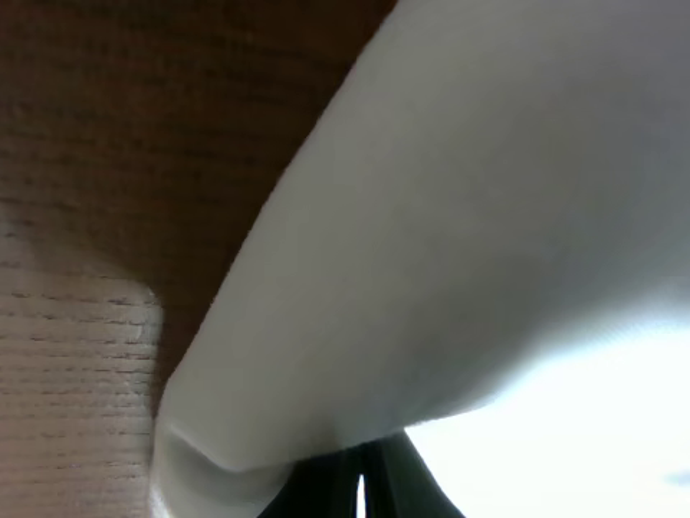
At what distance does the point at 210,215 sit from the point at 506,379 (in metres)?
0.063

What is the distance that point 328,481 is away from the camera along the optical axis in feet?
0.204

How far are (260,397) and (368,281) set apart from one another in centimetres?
2.7

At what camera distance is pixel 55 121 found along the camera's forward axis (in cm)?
6.0

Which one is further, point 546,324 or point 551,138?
point 546,324

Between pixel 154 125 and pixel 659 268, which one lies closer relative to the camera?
pixel 154 125

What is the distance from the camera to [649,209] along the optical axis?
0.247 feet

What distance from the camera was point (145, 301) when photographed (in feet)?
0.254

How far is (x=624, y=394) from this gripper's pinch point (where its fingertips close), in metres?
0.062

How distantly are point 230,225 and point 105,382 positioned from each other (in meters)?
0.040

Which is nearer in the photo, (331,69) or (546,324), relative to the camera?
(331,69)

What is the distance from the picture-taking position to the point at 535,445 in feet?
0.353

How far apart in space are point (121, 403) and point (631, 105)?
99 millimetres

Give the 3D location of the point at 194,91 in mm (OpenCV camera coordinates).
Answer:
(-19, -22, 61)

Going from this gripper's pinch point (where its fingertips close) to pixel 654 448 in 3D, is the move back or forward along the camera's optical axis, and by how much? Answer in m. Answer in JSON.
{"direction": "forward", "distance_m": 0.025}

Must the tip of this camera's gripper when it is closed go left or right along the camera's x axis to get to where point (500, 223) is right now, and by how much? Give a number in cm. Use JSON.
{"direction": "right", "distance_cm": 2.2}

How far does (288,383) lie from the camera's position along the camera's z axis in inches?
3.03

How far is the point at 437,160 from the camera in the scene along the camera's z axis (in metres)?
0.064

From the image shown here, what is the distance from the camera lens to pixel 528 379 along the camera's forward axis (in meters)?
0.092

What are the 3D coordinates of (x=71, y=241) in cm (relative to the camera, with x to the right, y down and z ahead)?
(-4.0, -0.3, 6.9)

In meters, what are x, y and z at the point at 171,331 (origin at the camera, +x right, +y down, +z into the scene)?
(-0.030, 0.013, 0.082)

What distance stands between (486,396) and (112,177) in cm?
7.7

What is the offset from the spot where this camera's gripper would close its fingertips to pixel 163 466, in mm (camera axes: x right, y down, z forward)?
(-39, 8, 0)

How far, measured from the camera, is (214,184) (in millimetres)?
69

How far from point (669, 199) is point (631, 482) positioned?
0.314ft
